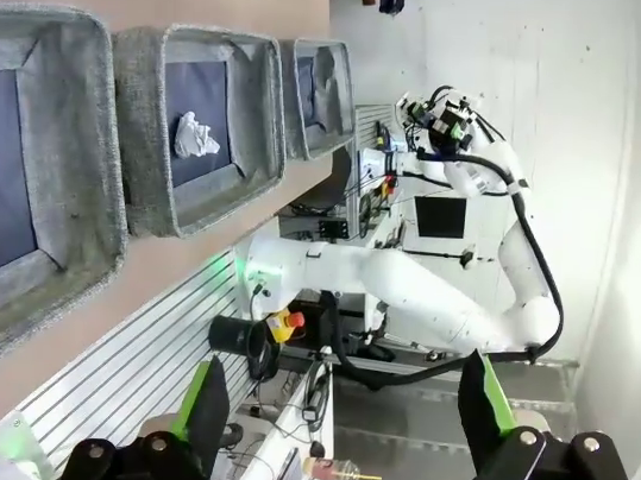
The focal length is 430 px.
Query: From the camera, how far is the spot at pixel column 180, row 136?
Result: 49.3 centimetres.
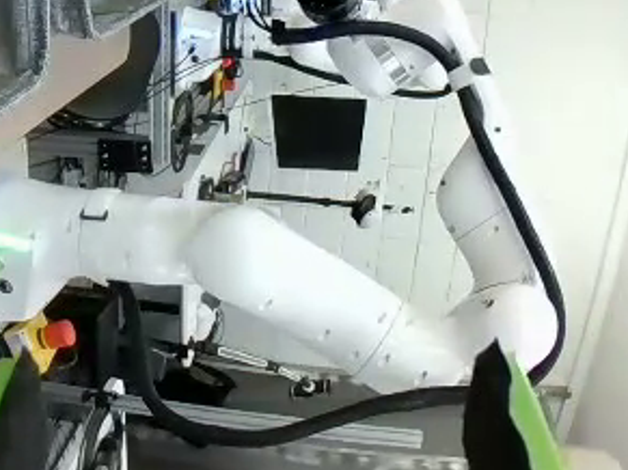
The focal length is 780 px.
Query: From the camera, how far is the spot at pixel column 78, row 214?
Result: 89.9 centimetres.
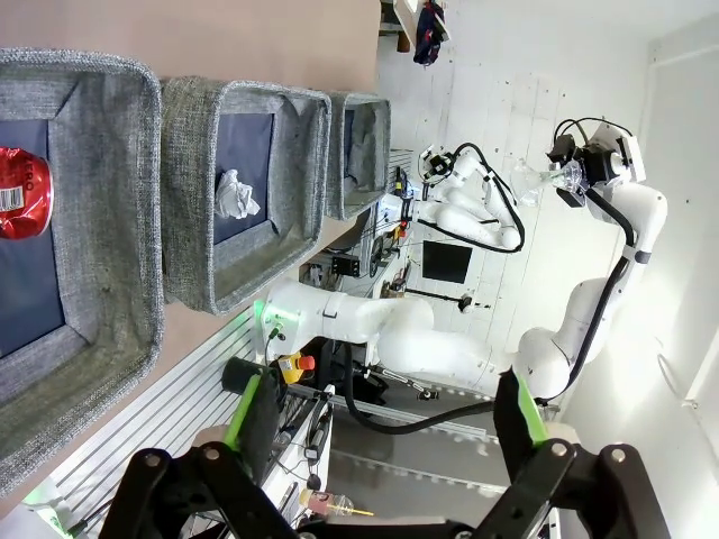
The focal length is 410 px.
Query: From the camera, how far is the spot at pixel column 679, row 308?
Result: 208.5 centimetres.
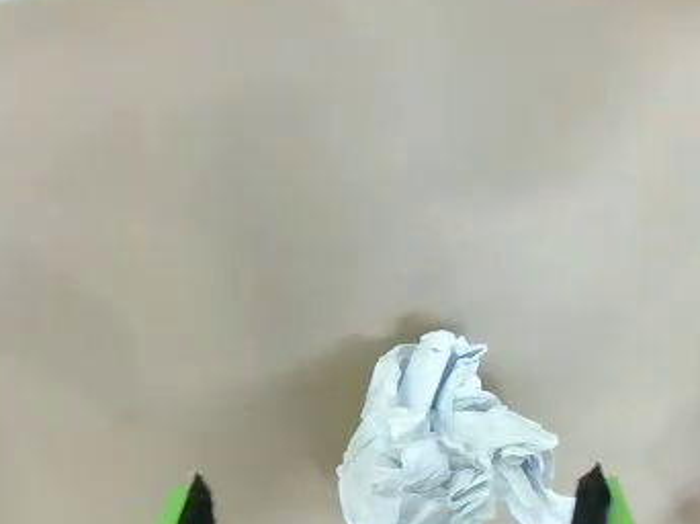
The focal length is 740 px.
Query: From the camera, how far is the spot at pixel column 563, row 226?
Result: 17.5 centimetres.
